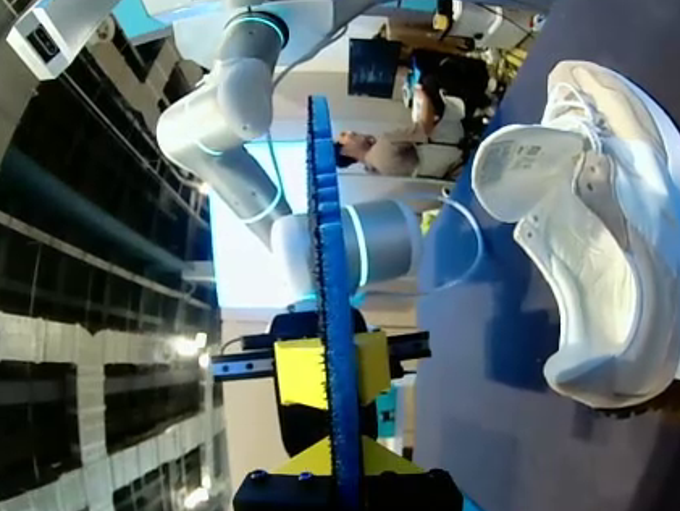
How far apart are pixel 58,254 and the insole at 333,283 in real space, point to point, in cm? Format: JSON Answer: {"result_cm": 484}
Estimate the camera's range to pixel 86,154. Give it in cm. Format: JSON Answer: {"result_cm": 368}
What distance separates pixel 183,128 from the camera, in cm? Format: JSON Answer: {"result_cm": 46}
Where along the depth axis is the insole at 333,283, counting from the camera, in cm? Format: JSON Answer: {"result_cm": 8}
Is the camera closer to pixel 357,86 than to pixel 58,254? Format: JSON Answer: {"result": true}
